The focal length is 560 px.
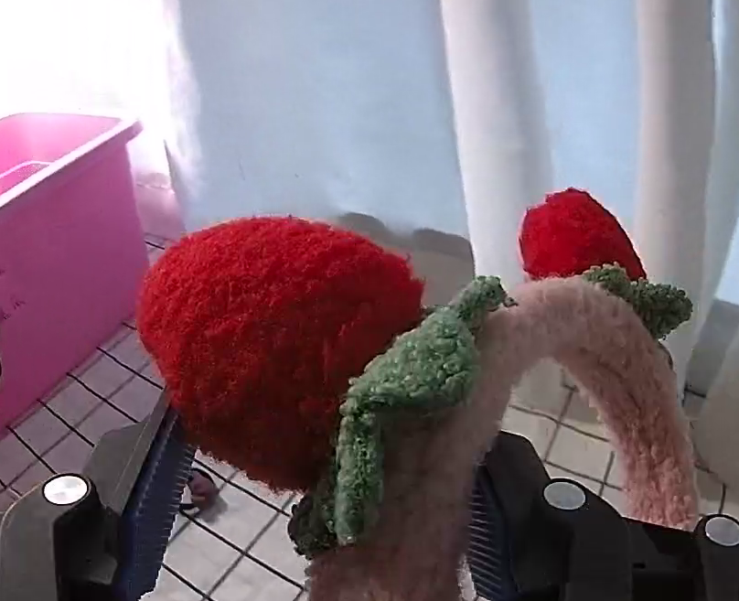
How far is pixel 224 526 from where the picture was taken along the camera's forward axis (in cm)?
34.2

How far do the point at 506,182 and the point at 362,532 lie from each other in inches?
10.32

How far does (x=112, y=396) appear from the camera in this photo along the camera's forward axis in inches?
17.09

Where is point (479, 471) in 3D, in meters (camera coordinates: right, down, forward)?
(0.019, 0.029, 0.092)

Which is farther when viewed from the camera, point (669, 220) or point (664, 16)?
point (669, 220)

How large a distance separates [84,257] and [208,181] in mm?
128

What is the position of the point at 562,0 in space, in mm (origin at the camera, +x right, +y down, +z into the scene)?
(123, -179, 294)

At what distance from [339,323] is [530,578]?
0.052 metres

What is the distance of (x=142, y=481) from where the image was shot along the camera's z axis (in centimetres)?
8.2

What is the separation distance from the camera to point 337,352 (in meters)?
0.092

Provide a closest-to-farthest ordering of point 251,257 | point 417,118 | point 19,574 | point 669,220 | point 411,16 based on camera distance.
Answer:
point 19,574 < point 251,257 < point 669,220 < point 411,16 < point 417,118

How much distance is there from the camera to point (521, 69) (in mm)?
263

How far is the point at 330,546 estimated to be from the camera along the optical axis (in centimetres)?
8.4

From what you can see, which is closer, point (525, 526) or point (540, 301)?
point (525, 526)

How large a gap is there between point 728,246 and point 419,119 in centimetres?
23.8

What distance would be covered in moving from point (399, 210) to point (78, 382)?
319mm

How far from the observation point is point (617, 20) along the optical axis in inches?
11.26

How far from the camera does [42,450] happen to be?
1.267 ft

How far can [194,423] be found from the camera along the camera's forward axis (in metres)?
0.096

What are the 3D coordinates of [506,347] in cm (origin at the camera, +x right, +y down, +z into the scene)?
(2.5, 0.9, 10.2)

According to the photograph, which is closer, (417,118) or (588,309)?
(588,309)

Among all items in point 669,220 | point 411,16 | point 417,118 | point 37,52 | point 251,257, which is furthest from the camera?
point 37,52

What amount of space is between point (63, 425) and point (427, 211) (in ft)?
1.141
